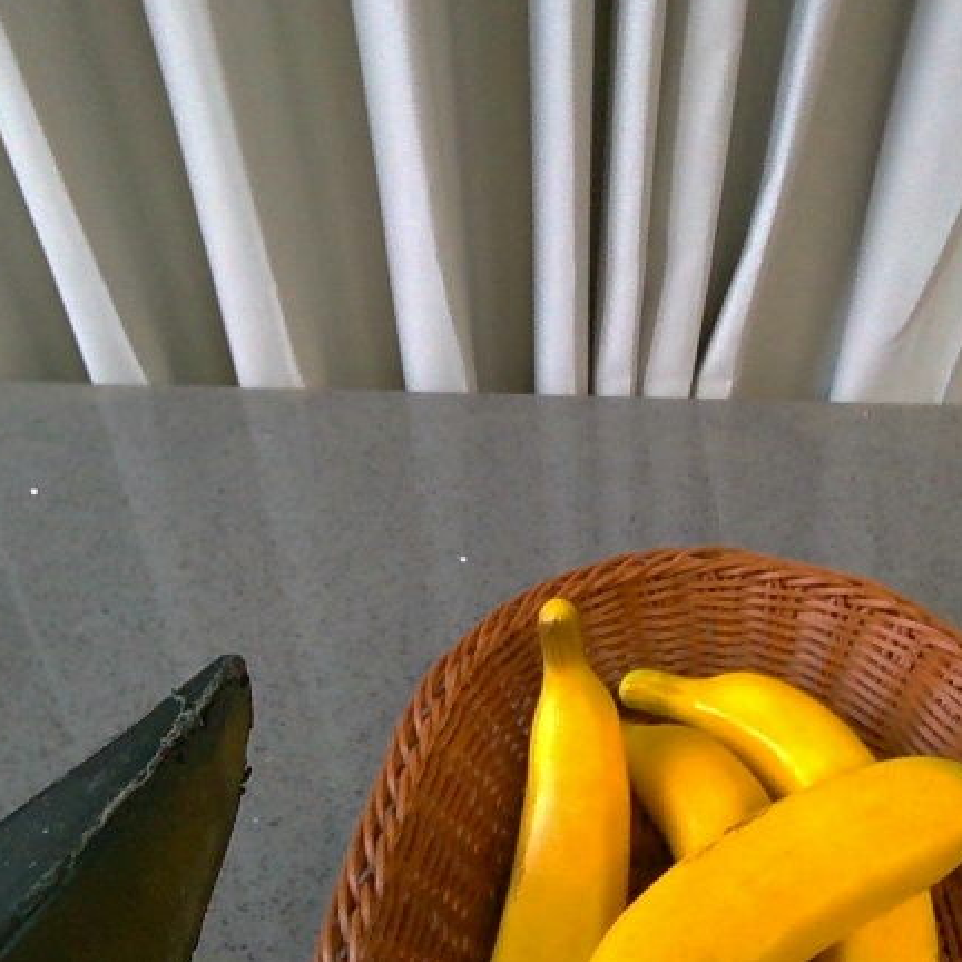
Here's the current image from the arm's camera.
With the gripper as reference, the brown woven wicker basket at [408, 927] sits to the left.
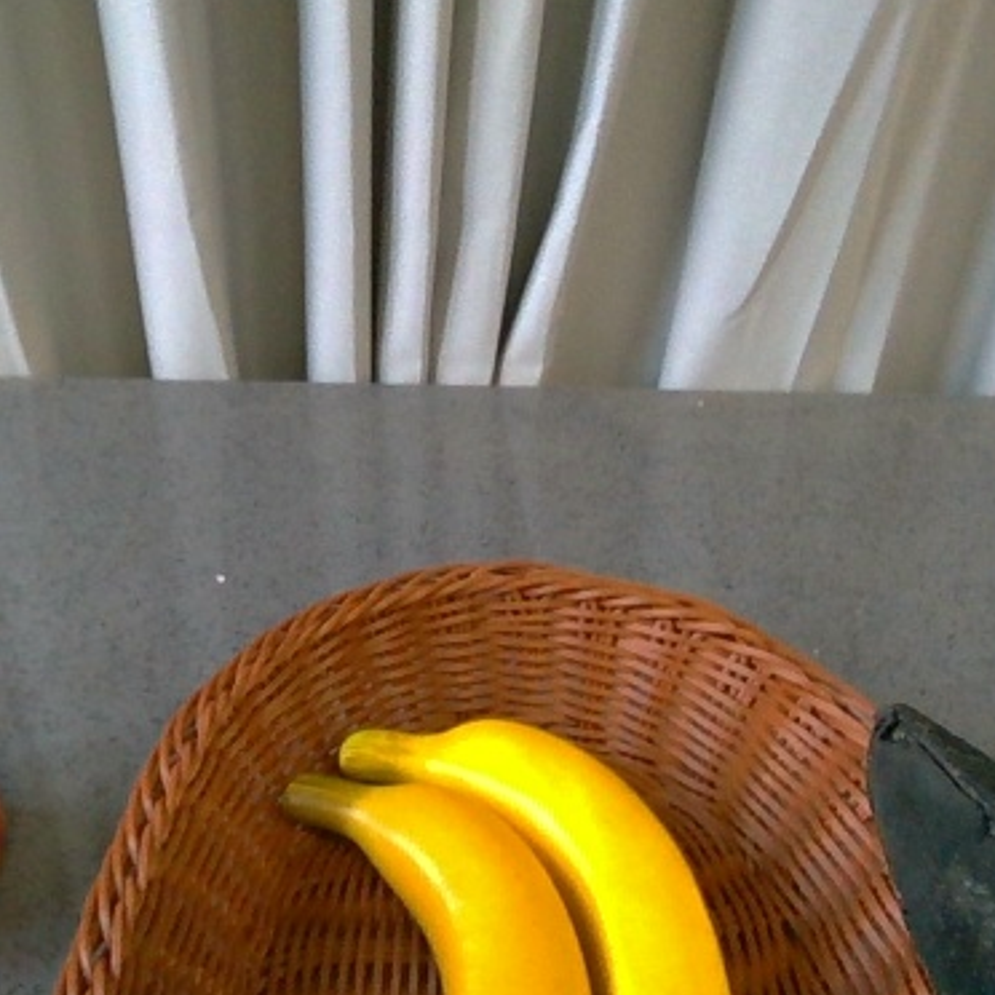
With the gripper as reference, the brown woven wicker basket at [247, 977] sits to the left.
